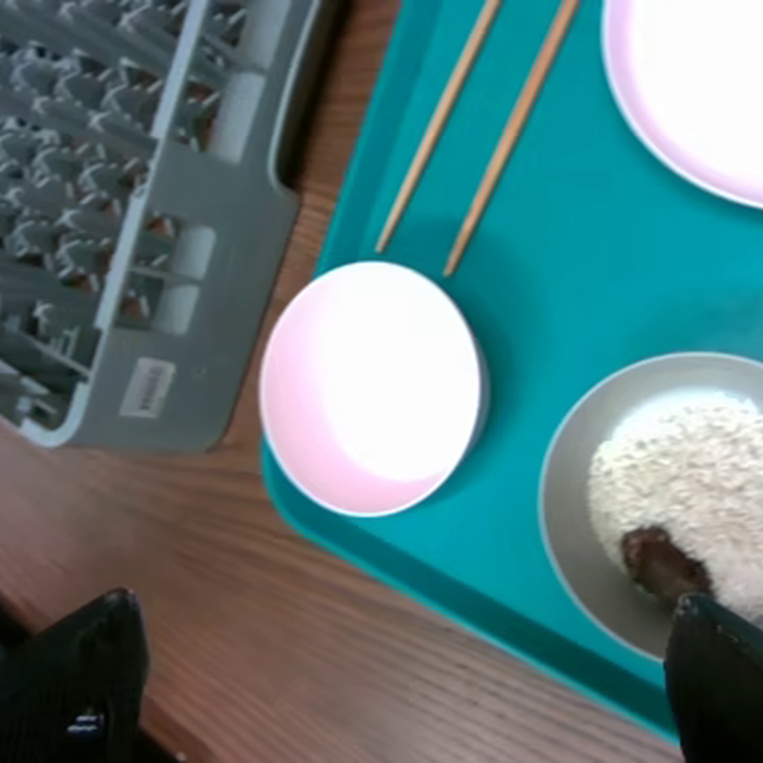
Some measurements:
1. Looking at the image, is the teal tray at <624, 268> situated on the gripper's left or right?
Right.
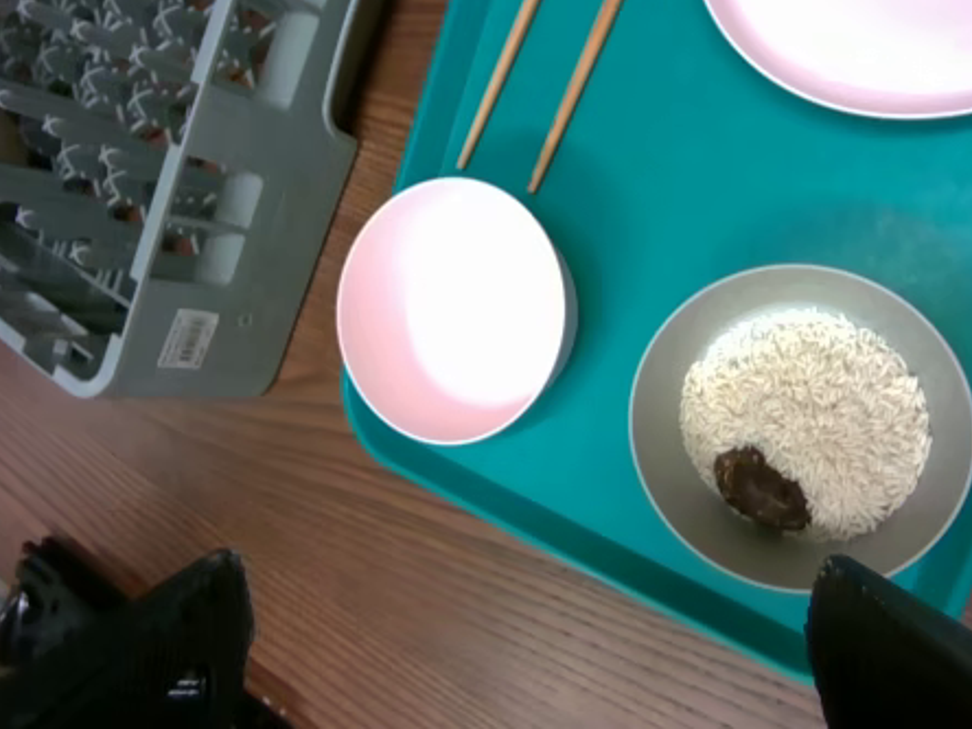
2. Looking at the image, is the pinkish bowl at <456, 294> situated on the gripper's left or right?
Left.
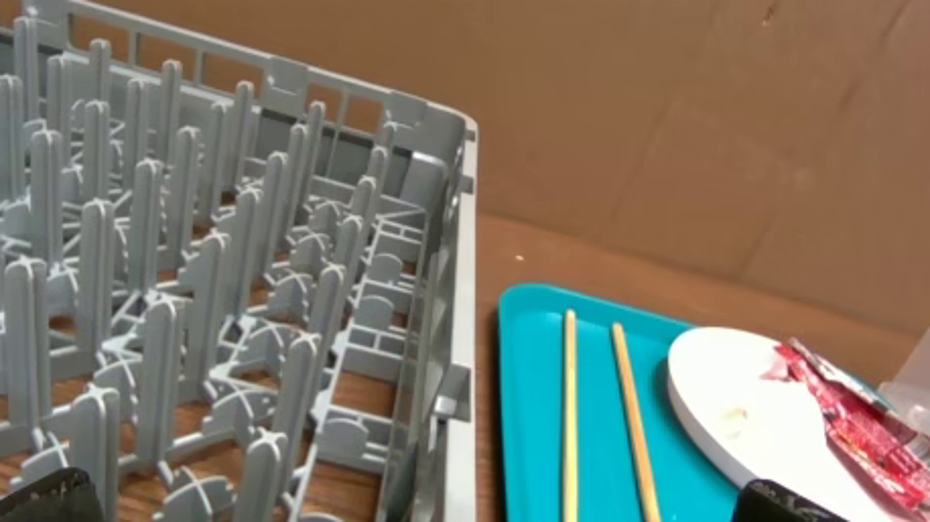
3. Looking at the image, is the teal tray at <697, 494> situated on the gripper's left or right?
Right.
